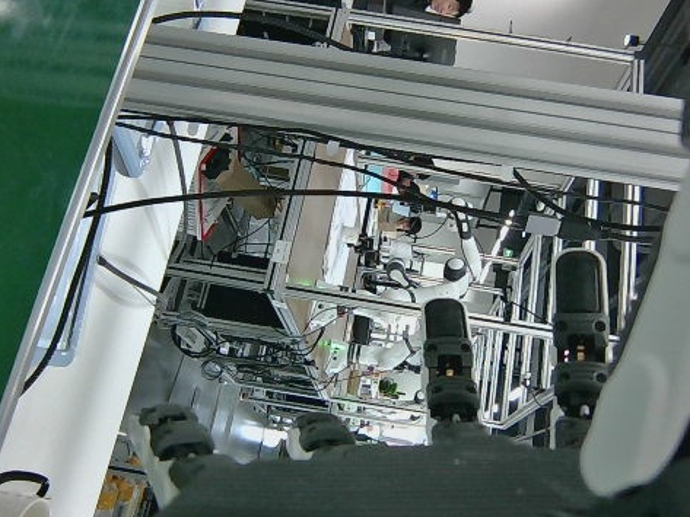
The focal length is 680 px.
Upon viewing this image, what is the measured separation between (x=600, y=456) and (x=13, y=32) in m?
0.251

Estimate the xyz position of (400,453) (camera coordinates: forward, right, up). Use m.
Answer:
(0.122, 0.010, -0.035)

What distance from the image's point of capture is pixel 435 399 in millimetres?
277

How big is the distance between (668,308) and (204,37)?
0.480 metres

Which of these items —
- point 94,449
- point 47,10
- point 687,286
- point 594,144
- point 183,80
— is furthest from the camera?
point 94,449

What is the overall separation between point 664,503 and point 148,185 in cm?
108.2

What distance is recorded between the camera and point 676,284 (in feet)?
0.309

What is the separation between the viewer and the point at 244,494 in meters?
0.124

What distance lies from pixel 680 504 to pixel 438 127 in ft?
1.398

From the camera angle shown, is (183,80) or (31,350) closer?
(31,350)

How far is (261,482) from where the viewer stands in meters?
0.127

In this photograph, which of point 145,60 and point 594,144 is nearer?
point 594,144

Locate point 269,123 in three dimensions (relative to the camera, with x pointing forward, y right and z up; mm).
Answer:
(510, -56, 101)

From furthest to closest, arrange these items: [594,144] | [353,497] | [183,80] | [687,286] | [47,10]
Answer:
[183,80], [594,144], [47,10], [353,497], [687,286]

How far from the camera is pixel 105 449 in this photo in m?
1.101

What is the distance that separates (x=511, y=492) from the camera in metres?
0.109

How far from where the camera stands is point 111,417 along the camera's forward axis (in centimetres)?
110.8

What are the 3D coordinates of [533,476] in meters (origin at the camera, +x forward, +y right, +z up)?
(0.110, 0.031, -0.036)

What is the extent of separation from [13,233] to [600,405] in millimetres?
246

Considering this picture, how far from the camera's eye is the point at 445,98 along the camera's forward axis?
49.1cm

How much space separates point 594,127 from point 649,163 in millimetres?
49

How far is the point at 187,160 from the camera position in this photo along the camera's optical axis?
4.010ft

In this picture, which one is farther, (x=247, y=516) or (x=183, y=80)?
(x=183, y=80)
